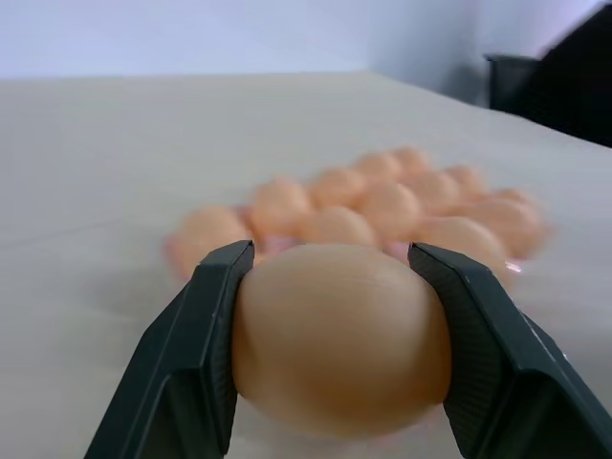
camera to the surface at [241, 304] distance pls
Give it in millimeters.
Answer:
76 mm.
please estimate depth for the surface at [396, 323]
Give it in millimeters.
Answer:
70 mm.
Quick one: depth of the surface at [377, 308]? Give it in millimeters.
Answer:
70 mm.
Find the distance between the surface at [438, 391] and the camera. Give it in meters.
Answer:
0.070 m.
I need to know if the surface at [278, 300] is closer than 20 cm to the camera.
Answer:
Yes.
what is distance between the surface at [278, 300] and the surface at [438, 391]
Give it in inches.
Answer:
1.4 in.
